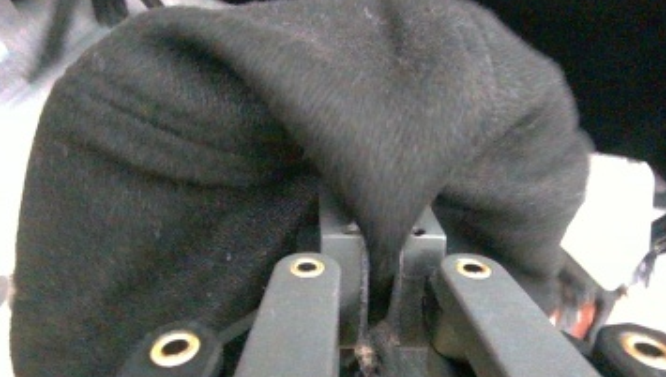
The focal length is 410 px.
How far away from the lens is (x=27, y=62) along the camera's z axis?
127.6 centimetres

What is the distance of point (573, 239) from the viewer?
29.7cm

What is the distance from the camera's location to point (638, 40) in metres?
1.017

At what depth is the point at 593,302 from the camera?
304 mm

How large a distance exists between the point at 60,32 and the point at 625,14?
5.231ft

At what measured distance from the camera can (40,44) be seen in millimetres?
1323

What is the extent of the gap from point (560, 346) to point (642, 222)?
0.308 meters

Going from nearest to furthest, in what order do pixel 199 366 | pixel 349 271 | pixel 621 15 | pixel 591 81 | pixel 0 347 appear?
pixel 199 366 < pixel 349 271 < pixel 0 347 < pixel 621 15 < pixel 591 81

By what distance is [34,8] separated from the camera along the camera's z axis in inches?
55.28

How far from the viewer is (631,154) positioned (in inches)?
51.31

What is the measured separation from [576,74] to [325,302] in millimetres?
1334

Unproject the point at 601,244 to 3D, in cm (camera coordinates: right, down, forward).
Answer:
(19.2, 4.0, 29.2)

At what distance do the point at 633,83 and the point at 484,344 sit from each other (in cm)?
136.2

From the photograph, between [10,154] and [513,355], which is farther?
[10,154]

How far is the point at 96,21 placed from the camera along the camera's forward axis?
1.418 metres

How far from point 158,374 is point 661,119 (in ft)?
4.885

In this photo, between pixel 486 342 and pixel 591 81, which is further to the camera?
pixel 591 81

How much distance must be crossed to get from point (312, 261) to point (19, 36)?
1710 millimetres

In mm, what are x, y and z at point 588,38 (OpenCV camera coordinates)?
(672, -396, 1061)

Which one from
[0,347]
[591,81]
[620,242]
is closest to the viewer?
[620,242]

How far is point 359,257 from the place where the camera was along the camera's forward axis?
8.4 cm

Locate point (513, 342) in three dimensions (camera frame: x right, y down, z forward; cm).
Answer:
(2.5, 2.1, 5.7)

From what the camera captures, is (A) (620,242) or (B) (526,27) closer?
(A) (620,242)
